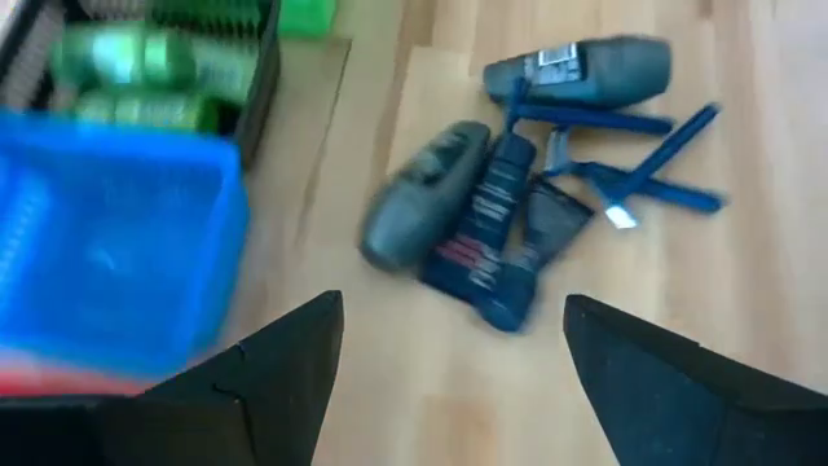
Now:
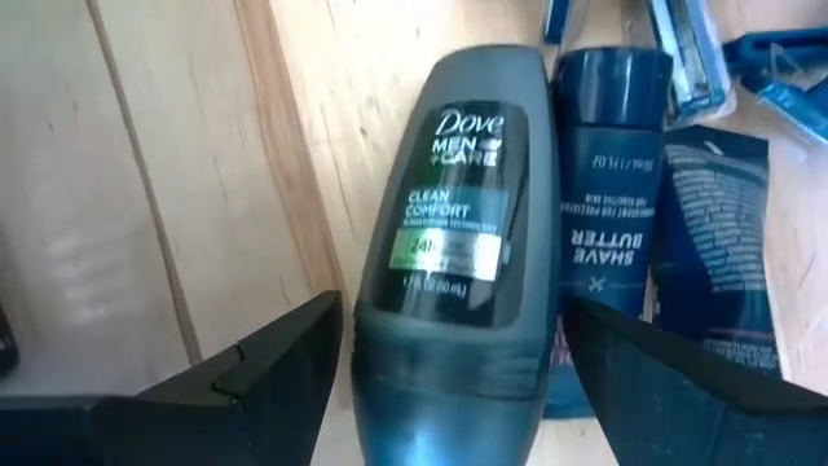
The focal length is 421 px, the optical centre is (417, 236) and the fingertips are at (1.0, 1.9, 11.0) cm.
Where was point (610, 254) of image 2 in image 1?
[490, 211]
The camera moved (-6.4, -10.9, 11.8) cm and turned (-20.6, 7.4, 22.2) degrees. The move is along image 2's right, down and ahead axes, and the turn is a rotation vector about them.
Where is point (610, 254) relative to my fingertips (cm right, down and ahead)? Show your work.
In image 1: (490, 211)
Lens distortion: small
Without the rotation = (490, 211) rotated by (20.6, -7.4, -22.2) degrees = (393, 35)
Shift in y = 35 - 254 = -219 px
Pixels from centre = 35 - 236 = -201 px
Depth = (focal length * move down - pixels from centre * move ahead) / shift = (421 * (-10.9) - (-201) * 11.8) / (-219) = (-4588.9 - (-2371.8)) / (-219) = -2217.1 / (-219) = 10.1 cm
Right of the camera = (x - centre x) * depth / focal length = (610 - 417) * 10.1 / 421 = 4.6 cm
Down from the camera = (y - centre y) * depth / focal length = (254 - 236) * 10.1 / 421 = 0.4 cm
Offset = (right, down, depth) - fingertips = (4.6, 0.4, 10.1) - (1.0, 1.9, 11.0) = (3.6, -1.5, -0.9) cm
If I closed now, would that point be between the fingertips? maybe
